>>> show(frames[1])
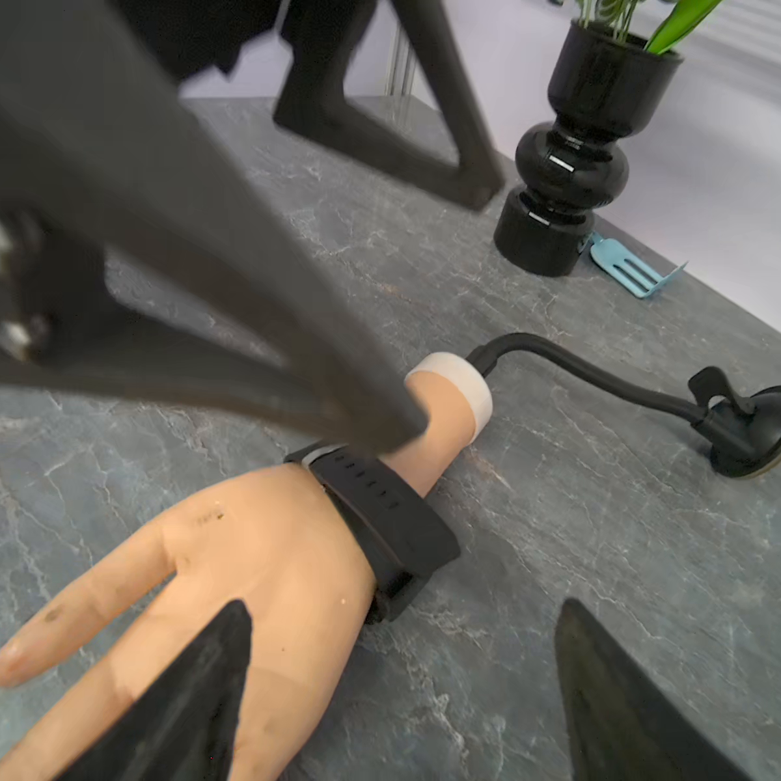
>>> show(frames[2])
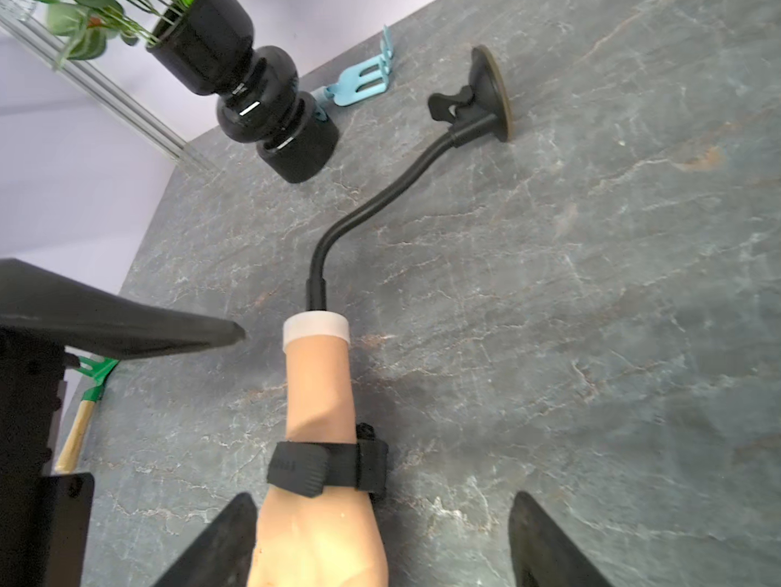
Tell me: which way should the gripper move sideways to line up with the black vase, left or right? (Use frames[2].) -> left
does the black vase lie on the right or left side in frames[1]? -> right
